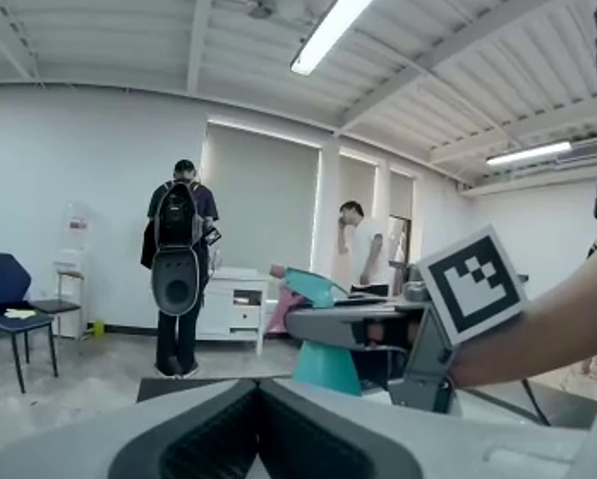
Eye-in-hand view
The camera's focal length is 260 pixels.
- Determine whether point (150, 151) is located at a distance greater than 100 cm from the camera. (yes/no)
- yes
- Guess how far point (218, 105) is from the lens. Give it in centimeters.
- 289.4 cm
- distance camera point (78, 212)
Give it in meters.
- 1.999 m
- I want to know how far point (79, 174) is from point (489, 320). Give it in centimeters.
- 324.7 cm
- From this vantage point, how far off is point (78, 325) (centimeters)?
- 179.6 cm
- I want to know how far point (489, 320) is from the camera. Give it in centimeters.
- 15.9 cm
